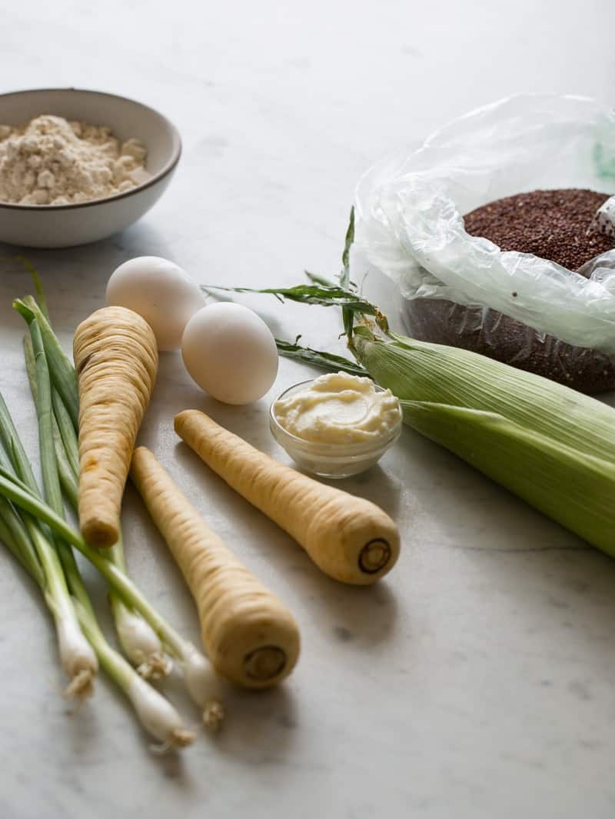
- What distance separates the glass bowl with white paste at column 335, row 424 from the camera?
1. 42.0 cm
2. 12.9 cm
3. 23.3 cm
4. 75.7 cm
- 4. 75.7 cm
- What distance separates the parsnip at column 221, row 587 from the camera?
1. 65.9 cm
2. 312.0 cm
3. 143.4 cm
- 1. 65.9 cm
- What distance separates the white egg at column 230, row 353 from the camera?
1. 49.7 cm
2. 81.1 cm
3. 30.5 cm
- 2. 81.1 cm
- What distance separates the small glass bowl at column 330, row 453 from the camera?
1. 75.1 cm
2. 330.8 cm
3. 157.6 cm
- 1. 75.1 cm
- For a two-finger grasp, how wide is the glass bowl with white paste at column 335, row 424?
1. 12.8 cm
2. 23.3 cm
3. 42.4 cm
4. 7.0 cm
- 4. 7.0 cm
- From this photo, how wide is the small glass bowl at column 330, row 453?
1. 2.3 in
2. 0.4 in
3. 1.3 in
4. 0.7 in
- 1. 2.3 in
